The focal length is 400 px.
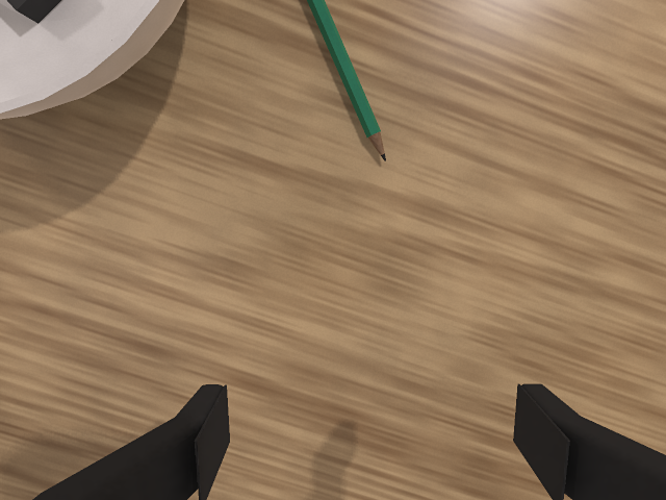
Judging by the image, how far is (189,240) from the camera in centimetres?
20.4

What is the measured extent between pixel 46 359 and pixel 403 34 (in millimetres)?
246

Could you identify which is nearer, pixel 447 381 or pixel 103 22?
pixel 103 22

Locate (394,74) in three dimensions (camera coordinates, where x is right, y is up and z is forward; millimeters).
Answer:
(30, 85, 194)

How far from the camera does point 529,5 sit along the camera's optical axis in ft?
0.63

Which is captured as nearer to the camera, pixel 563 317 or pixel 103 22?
pixel 103 22

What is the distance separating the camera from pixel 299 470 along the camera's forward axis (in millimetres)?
223

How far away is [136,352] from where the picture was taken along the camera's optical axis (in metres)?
0.21

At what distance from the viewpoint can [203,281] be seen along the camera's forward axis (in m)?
0.21

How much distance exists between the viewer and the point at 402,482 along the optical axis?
0.741 ft

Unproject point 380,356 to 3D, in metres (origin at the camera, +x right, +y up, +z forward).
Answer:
(0.025, -0.057, 0.215)

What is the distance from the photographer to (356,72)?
0.19m

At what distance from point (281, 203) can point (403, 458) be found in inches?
6.14

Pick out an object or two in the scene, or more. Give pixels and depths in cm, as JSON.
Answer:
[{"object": "pencil", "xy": [347, 73], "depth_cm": 18.7}]

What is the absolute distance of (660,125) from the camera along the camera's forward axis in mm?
201

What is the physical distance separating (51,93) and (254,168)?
3.47 inches

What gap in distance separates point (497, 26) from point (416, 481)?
24.2 cm

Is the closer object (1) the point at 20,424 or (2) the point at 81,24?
(2) the point at 81,24
